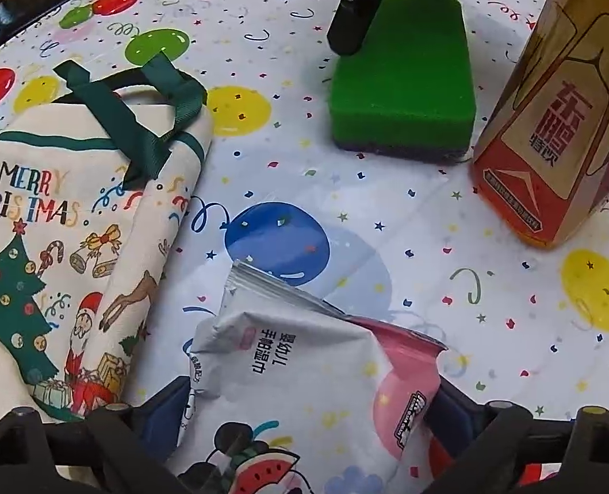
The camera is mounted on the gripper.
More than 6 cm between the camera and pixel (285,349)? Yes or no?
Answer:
yes
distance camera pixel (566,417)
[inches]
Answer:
5.8
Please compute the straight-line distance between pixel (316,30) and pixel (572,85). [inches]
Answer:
7.5
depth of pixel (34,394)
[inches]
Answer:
6.0
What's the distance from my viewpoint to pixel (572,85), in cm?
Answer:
12.1
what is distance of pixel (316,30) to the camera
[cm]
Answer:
26.7
